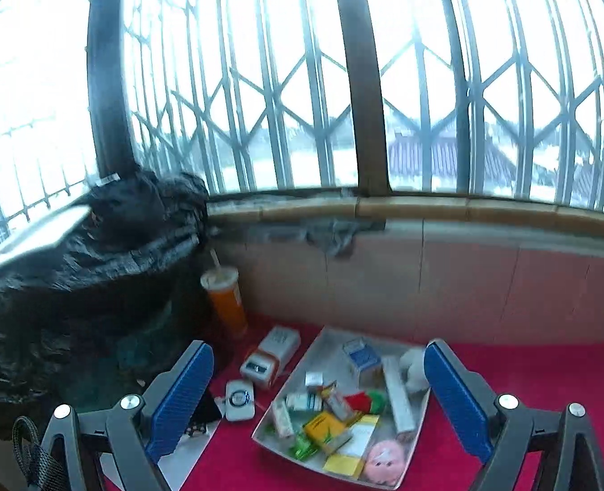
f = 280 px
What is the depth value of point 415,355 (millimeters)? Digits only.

448

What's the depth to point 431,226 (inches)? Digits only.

19.6

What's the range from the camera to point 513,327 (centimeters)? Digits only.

45.5

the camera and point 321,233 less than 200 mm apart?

no

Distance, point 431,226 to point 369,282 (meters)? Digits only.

0.172

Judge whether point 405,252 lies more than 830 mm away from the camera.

no

